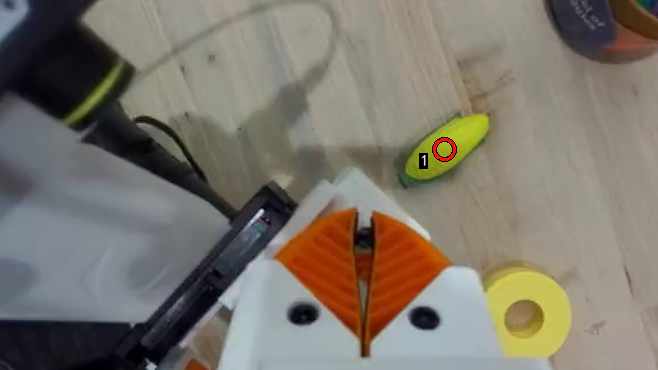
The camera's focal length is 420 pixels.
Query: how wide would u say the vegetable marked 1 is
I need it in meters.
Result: 0.034
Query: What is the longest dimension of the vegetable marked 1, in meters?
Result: 0.092
